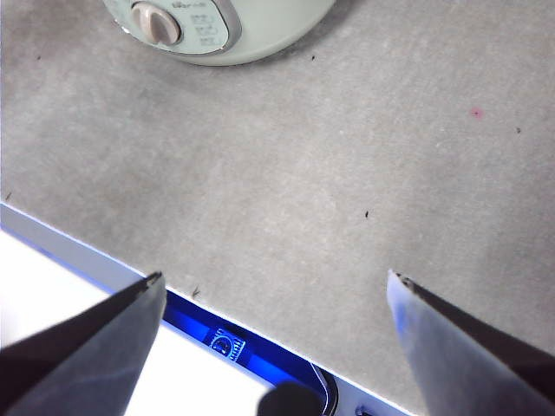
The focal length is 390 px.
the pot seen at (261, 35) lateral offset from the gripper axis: Left: 2 cm.
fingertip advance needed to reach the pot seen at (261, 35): 25 cm.
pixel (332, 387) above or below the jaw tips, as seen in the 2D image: Below.
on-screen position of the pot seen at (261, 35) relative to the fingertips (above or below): Above.
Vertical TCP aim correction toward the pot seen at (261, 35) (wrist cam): Up.
